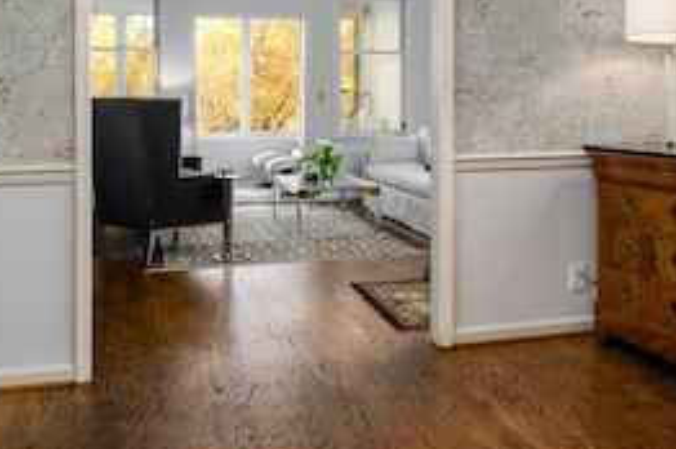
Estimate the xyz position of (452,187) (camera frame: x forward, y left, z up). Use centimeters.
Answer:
(347, -50, 17)

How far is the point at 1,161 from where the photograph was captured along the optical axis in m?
3.05

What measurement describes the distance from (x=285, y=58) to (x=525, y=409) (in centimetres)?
618

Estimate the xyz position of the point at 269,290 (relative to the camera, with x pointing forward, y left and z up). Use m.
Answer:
(4.60, 0.37, -0.35)

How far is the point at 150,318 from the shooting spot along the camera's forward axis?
160 inches

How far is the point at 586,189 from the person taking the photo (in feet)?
11.9

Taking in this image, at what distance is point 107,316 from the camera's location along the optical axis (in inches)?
163

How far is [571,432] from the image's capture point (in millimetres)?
2629

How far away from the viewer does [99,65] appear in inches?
312

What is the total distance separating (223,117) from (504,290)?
5321mm

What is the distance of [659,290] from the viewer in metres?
3.08

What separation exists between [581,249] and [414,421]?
1354mm

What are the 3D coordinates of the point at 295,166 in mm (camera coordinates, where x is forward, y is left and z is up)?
(7505, 381, 553)

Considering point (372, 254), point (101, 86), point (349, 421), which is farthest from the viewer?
point (101, 86)

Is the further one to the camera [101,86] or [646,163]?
[101,86]

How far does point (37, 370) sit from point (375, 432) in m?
1.34

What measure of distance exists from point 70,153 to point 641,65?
2492 mm

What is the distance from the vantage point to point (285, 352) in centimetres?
349

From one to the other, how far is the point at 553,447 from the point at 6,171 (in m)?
2.12

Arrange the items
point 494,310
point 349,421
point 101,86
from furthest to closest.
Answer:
point 101,86, point 494,310, point 349,421

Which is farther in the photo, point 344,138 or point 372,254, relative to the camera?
point 344,138

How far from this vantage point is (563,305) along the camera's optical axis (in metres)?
3.67
